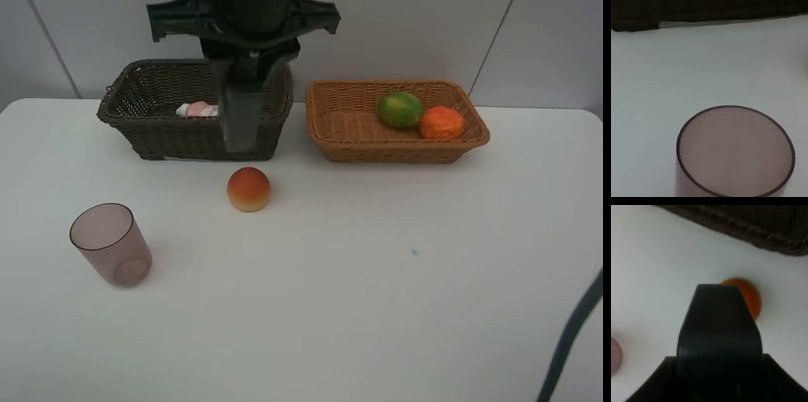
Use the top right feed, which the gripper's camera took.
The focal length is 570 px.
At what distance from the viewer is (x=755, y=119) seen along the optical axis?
14.39 inches

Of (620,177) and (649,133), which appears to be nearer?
(620,177)

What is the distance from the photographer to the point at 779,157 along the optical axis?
0.359m

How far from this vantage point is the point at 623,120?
0.465 meters

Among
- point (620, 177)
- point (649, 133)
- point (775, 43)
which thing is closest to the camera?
point (620, 177)

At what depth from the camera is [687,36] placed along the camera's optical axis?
0.538m

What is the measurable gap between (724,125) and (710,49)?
0.168 metres

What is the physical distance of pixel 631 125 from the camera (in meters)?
0.463

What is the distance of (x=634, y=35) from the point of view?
1.746 feet

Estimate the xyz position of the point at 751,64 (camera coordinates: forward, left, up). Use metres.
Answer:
(0.521, -0.037, 0.030)

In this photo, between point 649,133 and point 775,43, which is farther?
point 775,43

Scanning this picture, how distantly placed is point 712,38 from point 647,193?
0.585ft

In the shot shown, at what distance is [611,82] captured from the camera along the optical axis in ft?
1.611

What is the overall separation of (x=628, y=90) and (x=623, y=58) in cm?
3.9

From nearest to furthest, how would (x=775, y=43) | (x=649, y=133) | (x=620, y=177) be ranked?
(x=620, y=177)
(x=649, y=133)
(x=775, y=43)

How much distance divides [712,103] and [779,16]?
12.9 cm

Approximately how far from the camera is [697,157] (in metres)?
0.380

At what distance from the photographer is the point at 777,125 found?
357 millimetres

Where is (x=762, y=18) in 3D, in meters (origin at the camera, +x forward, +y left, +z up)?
(0.562, -0.050, 0.076)

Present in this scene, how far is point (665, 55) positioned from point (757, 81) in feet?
0.277

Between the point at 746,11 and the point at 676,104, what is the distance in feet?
0.400

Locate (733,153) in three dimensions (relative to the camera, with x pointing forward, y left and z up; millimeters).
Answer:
(388, -16, -37)
